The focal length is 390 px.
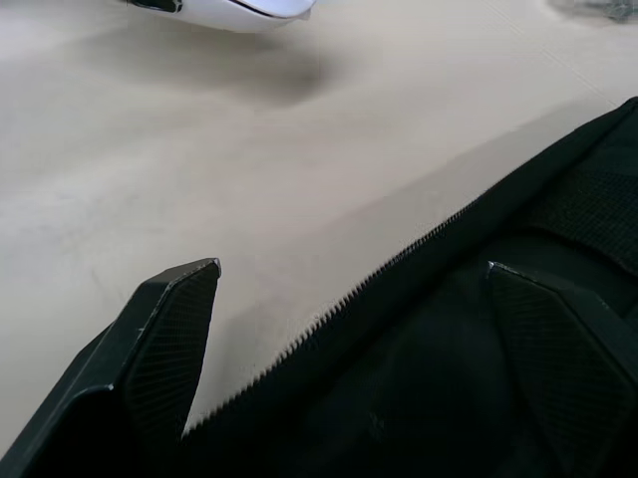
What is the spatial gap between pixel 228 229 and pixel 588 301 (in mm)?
109

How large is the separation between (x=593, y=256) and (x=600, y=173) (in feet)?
0.110

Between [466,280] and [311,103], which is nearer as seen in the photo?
[466,280]

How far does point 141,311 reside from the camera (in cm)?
6.8

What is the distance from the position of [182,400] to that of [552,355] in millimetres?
72

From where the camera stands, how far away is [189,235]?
5.41 inches

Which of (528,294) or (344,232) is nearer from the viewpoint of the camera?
(528,294)

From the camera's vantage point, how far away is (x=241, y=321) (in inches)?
4.76

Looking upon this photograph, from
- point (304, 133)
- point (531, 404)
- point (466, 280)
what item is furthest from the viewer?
point (304, 133)

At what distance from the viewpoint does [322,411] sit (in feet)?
0.296

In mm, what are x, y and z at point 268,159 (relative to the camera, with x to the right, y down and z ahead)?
(-21, -31, 163)

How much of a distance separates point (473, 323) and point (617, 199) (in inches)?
2.54

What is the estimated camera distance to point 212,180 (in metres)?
0.153

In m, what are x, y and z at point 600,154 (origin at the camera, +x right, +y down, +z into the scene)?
(0.098, -0.028, 0.134)

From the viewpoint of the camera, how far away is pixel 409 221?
155 millimetres

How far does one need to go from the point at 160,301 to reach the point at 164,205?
3.23 inches

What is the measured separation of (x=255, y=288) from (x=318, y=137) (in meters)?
0.079

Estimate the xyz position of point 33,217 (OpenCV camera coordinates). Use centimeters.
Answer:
(-9.9, -0.6, 13.4)

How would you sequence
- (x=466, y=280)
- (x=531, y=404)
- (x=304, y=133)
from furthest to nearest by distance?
(x=304, y=133), (x=466, y=280), (x=531, y=404)

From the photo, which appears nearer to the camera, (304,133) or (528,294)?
(528,294)

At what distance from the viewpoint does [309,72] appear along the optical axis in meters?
0.201

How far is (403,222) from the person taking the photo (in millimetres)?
154

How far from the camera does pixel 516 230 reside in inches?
4.77
